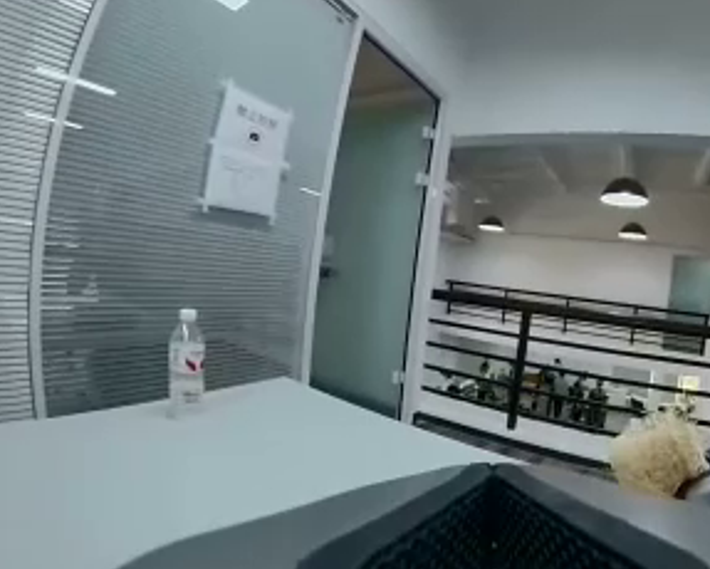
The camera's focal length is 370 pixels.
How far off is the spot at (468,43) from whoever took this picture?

2.20 meters.

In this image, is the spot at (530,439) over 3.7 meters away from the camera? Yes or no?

No.

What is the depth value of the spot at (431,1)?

1.90 meters.

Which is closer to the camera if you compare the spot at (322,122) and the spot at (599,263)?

The spot at (322,122).

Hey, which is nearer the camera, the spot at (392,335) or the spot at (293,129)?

The spot at (293,129).

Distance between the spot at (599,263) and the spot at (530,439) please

2.15 meters.

